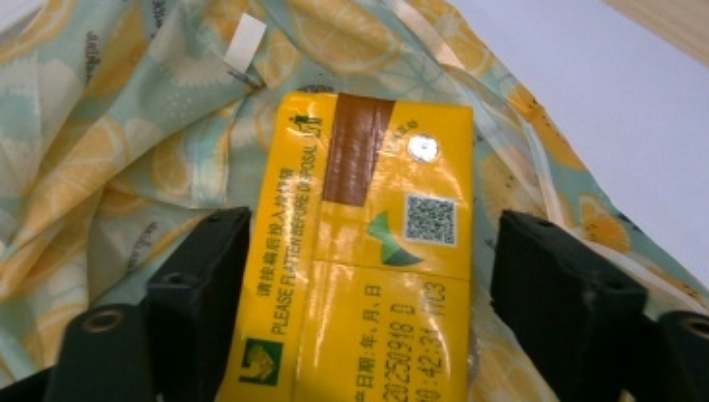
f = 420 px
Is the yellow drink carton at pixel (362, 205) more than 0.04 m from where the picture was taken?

yep

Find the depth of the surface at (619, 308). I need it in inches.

I'd say 2.6 in.

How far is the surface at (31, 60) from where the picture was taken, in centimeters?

Its depth is about 12.4 cm.

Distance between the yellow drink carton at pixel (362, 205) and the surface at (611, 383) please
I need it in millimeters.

They're about 50 mm apart.

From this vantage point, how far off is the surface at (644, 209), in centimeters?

About 21.2 cm.

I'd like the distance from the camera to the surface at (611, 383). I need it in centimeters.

It's about 7.0 cm away.

